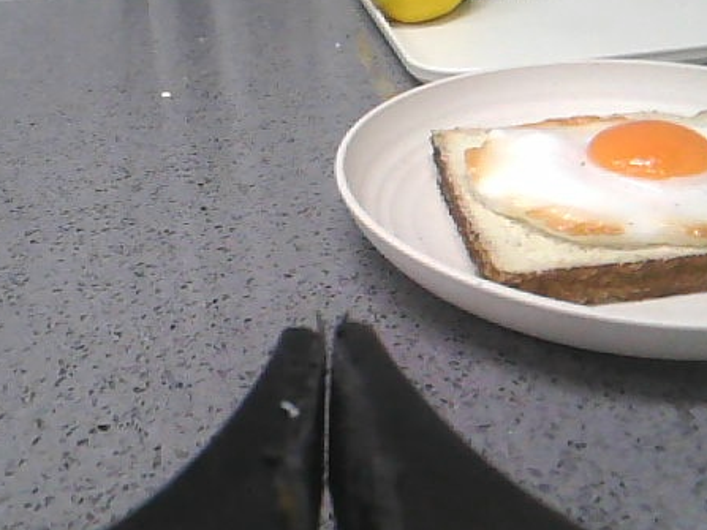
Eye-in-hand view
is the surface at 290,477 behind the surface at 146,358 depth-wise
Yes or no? no
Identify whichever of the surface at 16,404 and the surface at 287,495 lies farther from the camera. the surface at 16,404
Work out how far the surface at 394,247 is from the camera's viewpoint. 8.8 inches
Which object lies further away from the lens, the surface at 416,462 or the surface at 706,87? the surface at 706,87
